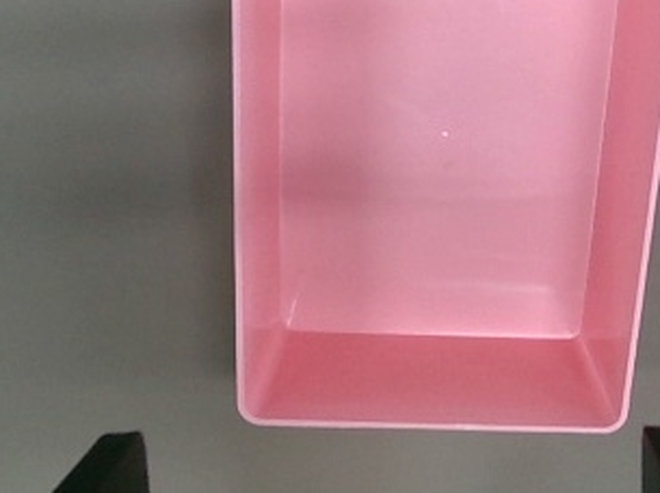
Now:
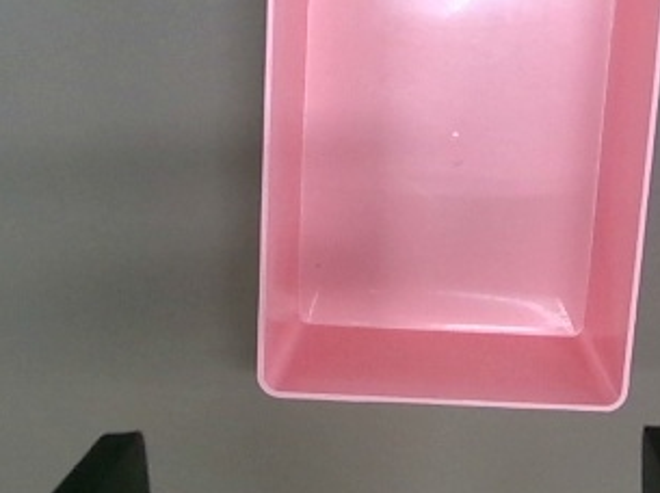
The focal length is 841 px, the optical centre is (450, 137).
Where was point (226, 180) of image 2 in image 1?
[198, 185]
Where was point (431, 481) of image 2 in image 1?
[423, 480]
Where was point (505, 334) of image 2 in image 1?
[498, 337]
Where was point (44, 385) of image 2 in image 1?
[17, 395]
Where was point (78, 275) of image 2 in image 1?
[46, 285]
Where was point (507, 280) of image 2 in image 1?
[501, 283]
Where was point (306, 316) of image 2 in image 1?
[288, 320]
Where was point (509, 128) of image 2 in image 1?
[503, 127]
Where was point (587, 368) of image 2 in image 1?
[586, 384]
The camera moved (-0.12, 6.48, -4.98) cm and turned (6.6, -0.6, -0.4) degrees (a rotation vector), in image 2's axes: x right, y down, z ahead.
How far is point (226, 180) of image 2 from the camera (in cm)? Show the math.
Match in image 1: (198, 185)
Lens distortion: small
With the camera's turn undone = (198, 185) rotated by (-6.6, 0.6, 0.4) degrees = (204, 281)
Shift in y = 281 - 180 = 101 px
Pixels from centre = 281 - 137 = 144 px
Depth = (focal length × move down - pixels from centre × move ahead) / shift = (841 × 6.48 - 144 × (-4.98)) / 101 = (5449.68 - (-717.12)) / 101 = 6166.8 / 101 = 61.1 cm
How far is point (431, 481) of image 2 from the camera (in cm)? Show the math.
Match in image 1: (423, 480)
Lens distortion: small
With the camera's turn undone = (423, 480) rotated by (-6.6, 0.6, 0.4) degrees = (428, 599)
Shift in y = 599 - 481 = 118 px
Pixels from centre = 599 - 137 = 462 px
Depth = (focal length × move down - pixels from centre × move ahead) / shift = (841 × 6.48 - 462 × (-4.98)) / 118 = (5449.68 - (-2300.76)) / 118 = 7750.44 / 118 = 65.7 cm
